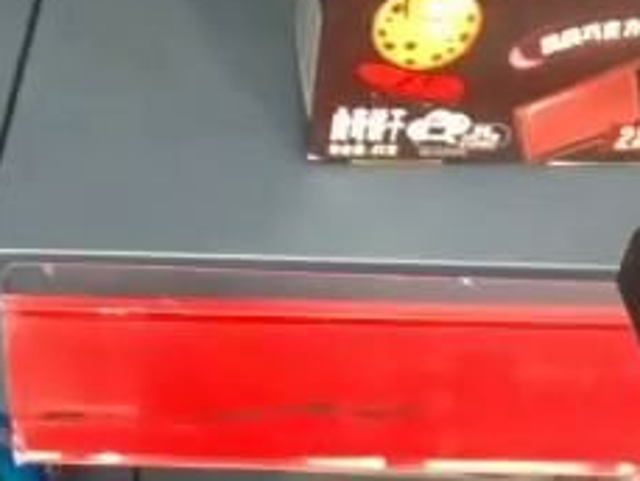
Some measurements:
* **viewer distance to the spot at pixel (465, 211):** 21 cm
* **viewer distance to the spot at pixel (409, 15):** 19 cm
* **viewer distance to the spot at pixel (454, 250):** 20 cm
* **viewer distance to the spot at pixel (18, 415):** 19 cm
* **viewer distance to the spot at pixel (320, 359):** 19 cm
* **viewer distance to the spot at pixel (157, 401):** 19 cm
